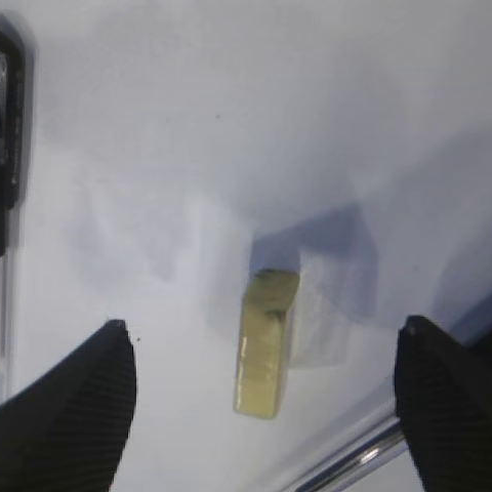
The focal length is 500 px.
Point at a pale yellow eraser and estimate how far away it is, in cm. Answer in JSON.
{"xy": [272, 289], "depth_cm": 12.9}
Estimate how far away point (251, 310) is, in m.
0.122
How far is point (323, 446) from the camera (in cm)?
15.5
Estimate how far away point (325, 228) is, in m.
0.132
